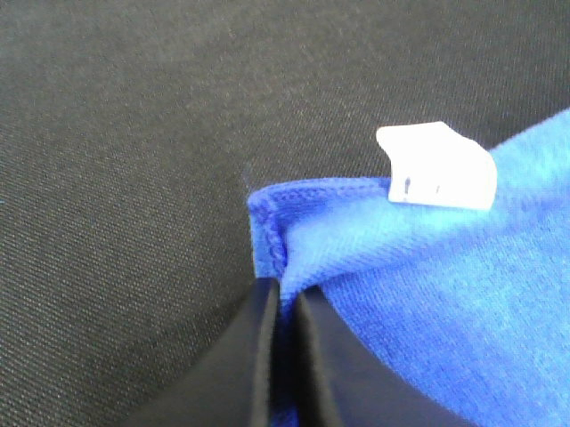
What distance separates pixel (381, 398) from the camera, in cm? 6.6 cm
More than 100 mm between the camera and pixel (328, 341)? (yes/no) No
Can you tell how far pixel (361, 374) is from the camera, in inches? 2.9 in
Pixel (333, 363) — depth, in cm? 7.7 cm
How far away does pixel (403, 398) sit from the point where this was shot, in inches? 2.6 in
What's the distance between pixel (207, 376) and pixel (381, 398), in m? 0.028 m
